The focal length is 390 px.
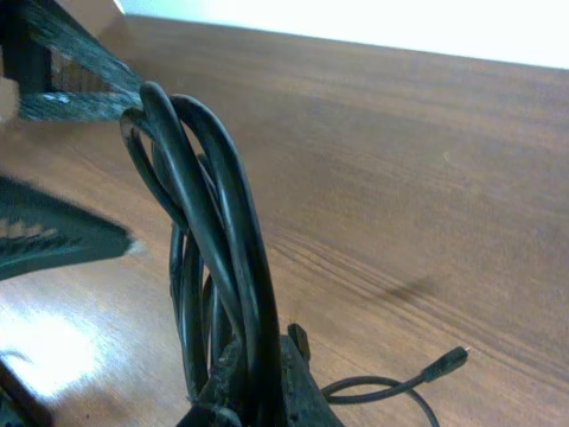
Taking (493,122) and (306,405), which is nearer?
(306,405)

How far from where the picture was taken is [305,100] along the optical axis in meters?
0.641

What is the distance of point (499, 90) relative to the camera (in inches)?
21.70

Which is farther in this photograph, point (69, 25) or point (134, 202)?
point (134, 202)

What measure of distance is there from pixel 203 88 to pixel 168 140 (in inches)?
27.36

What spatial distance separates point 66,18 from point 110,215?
0.481m

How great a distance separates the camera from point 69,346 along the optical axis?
502 mm

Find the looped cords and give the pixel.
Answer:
(230, 237)

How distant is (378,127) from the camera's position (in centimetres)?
57.0

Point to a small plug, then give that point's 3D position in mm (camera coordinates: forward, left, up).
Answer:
(449, 355), at (380, -161, -138)

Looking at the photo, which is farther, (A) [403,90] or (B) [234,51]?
(B) [234,51]

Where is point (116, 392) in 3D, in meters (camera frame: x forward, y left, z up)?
(0.453, 0.202, -0.215)

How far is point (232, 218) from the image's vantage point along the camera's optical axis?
0.270 feet

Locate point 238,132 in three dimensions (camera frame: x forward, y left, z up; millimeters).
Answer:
(641, 77, 136)

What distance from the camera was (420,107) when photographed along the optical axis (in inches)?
22.47

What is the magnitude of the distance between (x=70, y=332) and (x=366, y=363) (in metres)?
0.395

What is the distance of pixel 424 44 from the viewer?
2.065 feet

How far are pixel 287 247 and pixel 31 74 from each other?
0.359m

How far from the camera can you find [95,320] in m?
0.515
